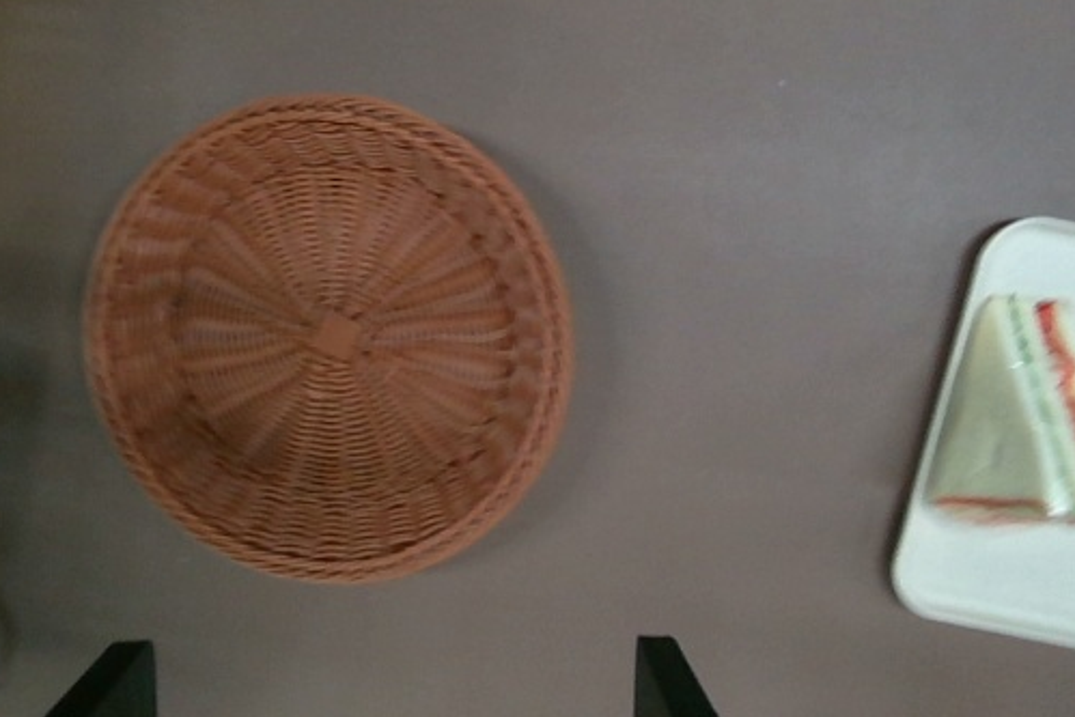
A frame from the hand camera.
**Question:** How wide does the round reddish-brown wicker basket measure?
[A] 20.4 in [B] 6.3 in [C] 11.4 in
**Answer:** C

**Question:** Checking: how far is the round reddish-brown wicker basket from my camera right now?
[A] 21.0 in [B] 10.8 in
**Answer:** A

